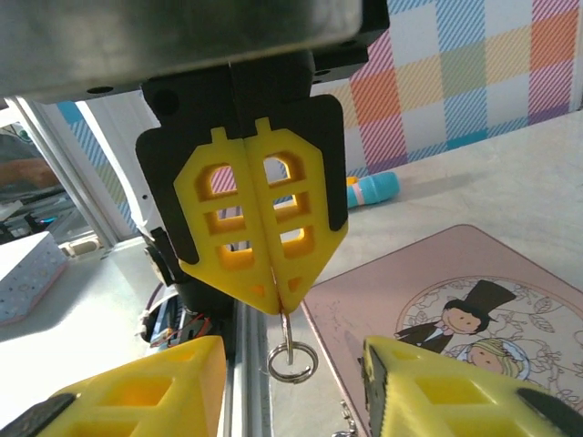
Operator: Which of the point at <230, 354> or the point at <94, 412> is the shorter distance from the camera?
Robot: point at <94, 412>
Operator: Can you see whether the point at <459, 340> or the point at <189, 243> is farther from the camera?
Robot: point at <459, 340>
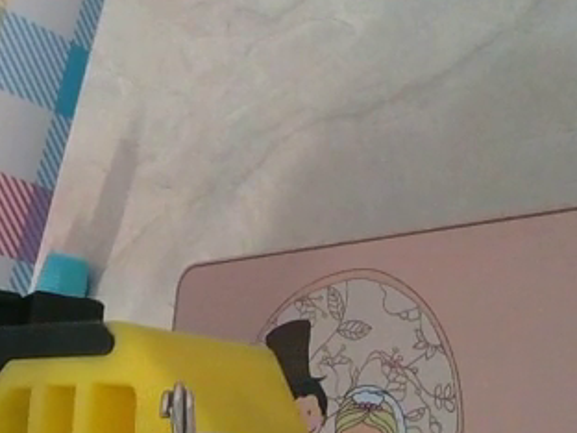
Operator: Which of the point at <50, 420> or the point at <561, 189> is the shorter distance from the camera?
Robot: point at <50, 420>
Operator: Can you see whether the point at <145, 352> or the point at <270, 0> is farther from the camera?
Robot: point at <270, 0>
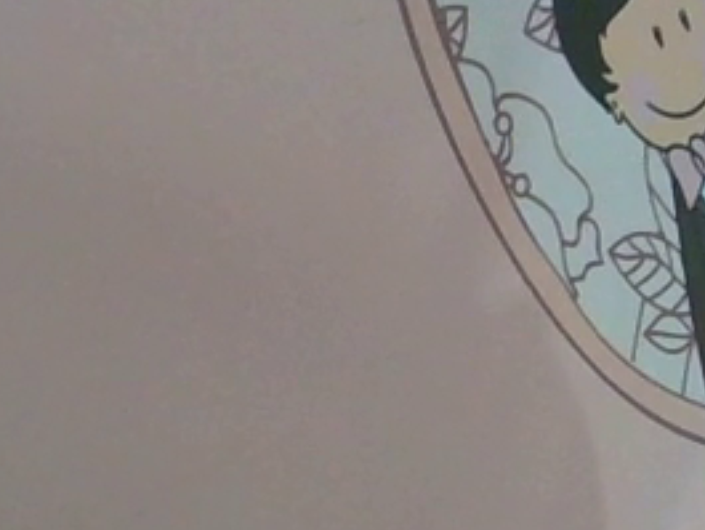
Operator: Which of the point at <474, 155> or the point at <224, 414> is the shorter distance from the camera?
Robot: point at <224, 414>
